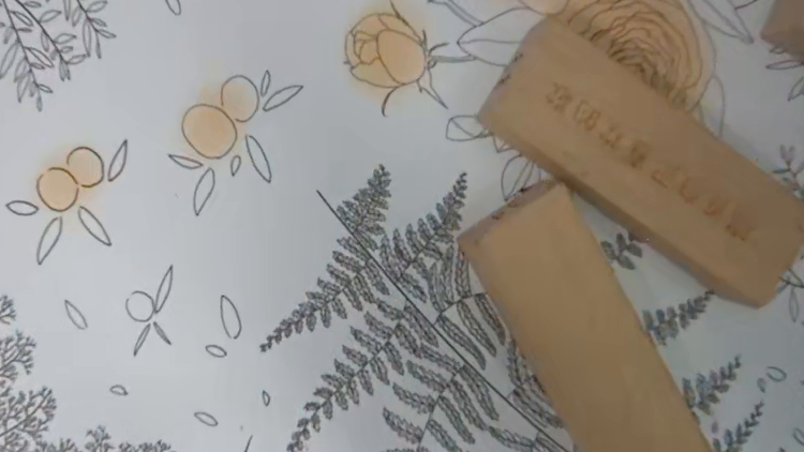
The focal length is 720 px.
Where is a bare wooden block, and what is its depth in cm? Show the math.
Position in the image: (537, 258)
Edge pixels: (541, 385), (642, 326)
Span in the image = sqrt((642 - 541)**2 + (385 - 326)**2) = 117 px
Physical span ~ 2.6 cm
Distance = focal length * physical span / span in the image = 720 * 2.6 / 117 = 16.0 cm
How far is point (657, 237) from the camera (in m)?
0.16
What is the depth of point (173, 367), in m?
0.17
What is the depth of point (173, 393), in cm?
17.4
